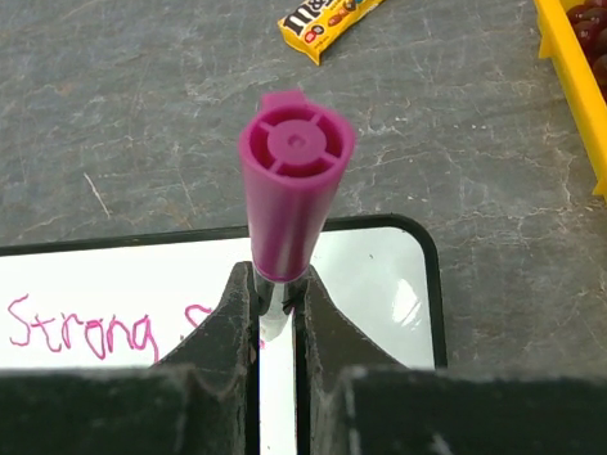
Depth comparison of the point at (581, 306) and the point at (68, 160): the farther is the point at (68, 160).
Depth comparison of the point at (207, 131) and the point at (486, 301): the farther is the point at (207, 131).
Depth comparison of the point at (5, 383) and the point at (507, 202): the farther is the point at (507, 202).
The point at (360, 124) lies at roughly 0.426 m from the camera.
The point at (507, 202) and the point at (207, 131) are 0.269 m apart.
